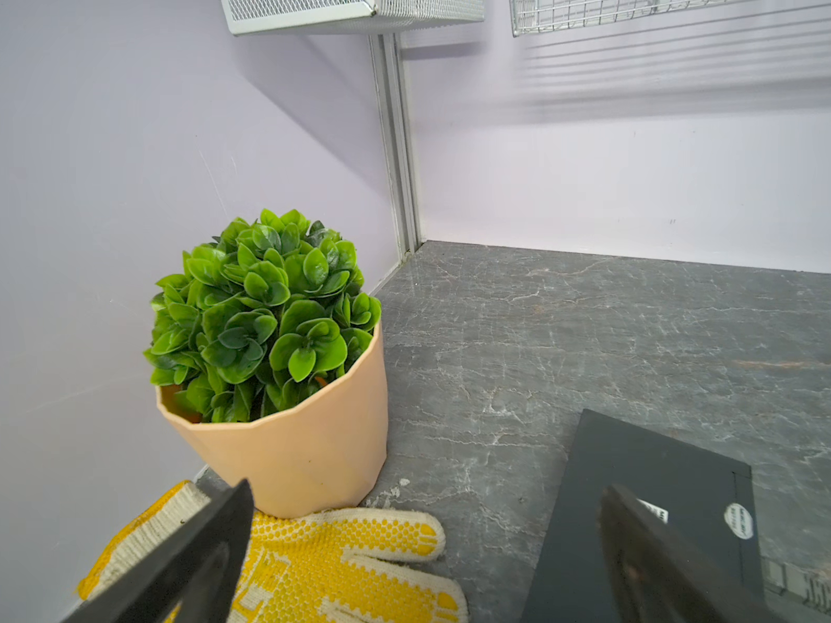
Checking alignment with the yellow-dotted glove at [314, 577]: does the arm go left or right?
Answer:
left
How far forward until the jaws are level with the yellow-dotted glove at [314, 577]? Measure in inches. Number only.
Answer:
2.6
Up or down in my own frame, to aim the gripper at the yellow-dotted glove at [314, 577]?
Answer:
down
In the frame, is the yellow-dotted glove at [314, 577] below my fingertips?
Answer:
yes
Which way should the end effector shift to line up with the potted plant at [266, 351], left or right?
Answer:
left
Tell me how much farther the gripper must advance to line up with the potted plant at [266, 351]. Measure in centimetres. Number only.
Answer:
10.0
